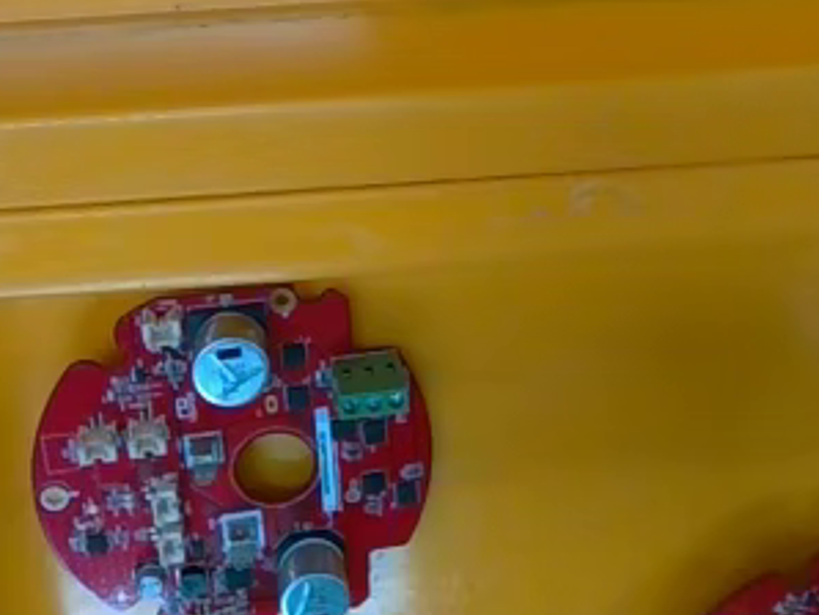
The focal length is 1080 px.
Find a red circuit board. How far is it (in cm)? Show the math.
Location: (103, 465)
Endpoints: (40, 510), (425, 406)
Apparent span = sqrt((425 - 40)^2 + (510 - 406)^2) = 399 px
Real span: about 9.1 cm
Depth = focal length * real span / apparent span = 1080 * 9.1 / 399 = 24.6 cm
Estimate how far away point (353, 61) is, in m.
0.19
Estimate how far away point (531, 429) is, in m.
0.26
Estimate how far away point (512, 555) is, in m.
0.27
